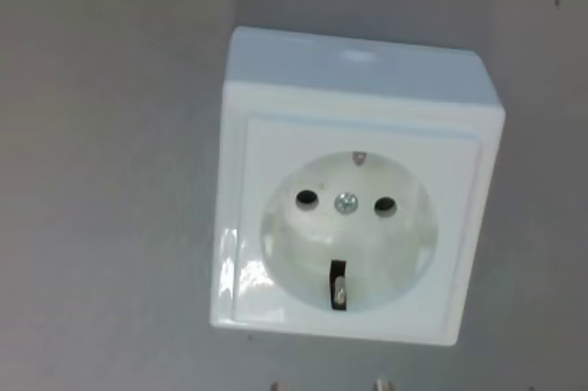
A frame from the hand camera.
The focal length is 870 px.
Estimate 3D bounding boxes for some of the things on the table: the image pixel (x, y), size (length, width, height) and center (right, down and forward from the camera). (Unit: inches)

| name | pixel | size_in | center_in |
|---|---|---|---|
| white power socket | [354, 176] | [2.4, 2.3, 2.1] | [0.5, -0.2, 8.5] |

